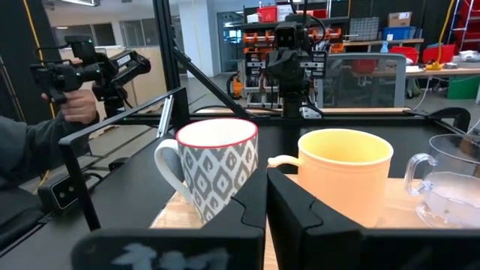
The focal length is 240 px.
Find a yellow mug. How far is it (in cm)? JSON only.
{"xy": [345, 176], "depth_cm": 20.5}
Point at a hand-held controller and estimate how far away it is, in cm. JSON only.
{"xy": [58, 77], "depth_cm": 49.3}
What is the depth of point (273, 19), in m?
2.11
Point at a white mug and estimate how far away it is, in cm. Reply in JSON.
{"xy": [214, 169], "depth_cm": 22.2}
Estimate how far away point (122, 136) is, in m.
3.11
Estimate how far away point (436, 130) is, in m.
0.58
